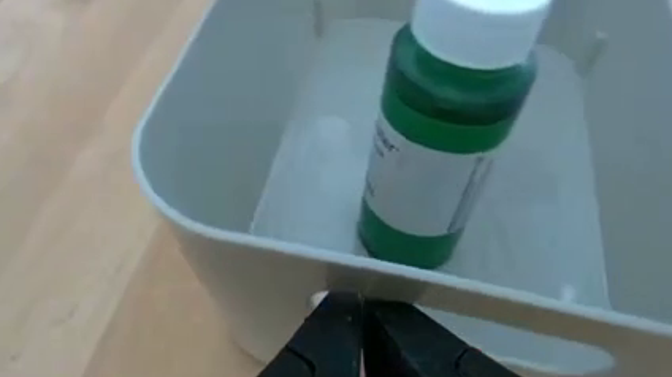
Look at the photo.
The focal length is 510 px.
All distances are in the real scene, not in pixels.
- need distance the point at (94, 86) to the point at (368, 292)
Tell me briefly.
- Best guess: 7.6 inches.
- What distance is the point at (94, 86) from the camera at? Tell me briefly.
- 9.2 inches.
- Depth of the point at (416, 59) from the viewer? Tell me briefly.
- It's 4.7 inches away.
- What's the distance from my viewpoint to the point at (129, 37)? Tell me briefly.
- Roughly 10.1 inches from the viewpoint.
